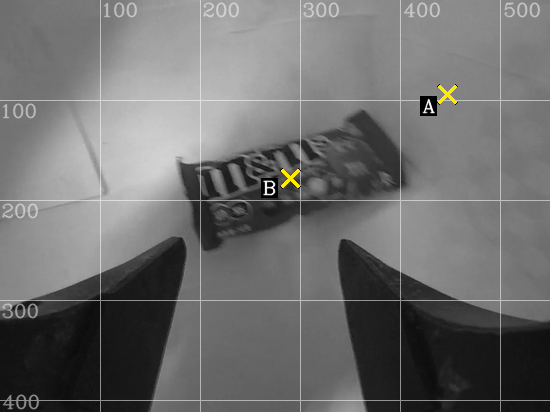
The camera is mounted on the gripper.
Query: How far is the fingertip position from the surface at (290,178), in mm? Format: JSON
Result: {"answer_mm": 75}
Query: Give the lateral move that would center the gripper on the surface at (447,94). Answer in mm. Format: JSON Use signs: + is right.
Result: {"right_mm": 131}
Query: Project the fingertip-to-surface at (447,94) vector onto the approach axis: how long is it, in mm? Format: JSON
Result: {"answer_mm": 154}
